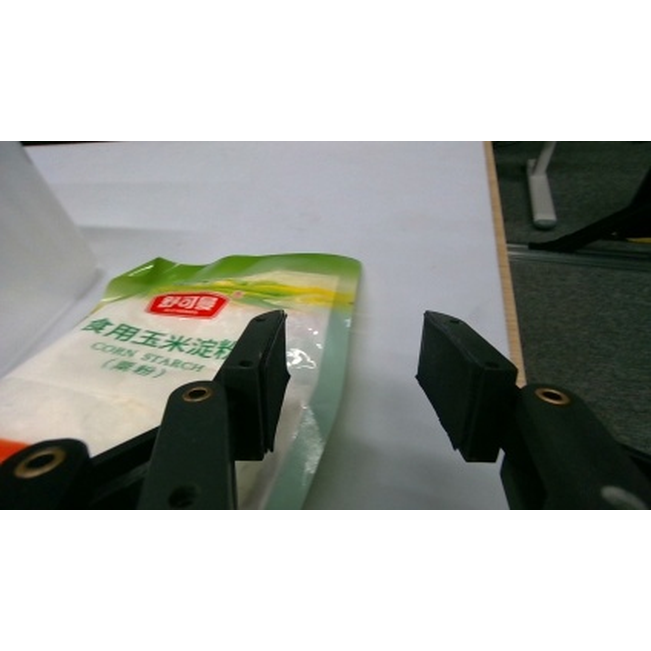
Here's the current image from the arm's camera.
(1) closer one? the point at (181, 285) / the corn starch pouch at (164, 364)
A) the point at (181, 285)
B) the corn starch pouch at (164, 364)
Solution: B) the corn starch pouch at (164, 364)
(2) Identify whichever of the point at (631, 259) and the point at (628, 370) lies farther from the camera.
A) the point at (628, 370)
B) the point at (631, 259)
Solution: B) the point at (631, 259)
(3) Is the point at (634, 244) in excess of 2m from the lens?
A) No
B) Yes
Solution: A) No
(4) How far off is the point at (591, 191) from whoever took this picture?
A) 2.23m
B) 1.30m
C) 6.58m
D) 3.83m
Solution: B) 1.30m
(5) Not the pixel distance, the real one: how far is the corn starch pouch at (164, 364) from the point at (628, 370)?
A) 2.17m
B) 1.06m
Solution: B) 1.06m
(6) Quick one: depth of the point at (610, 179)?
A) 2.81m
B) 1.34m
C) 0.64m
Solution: B) 1.34m
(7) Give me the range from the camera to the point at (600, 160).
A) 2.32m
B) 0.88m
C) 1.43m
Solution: C) 1.43m
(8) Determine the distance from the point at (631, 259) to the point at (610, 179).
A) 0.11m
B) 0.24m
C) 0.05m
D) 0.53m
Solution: D) 0.53m
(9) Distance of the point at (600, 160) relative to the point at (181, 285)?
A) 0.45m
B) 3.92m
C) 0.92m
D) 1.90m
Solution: D) 1.90m
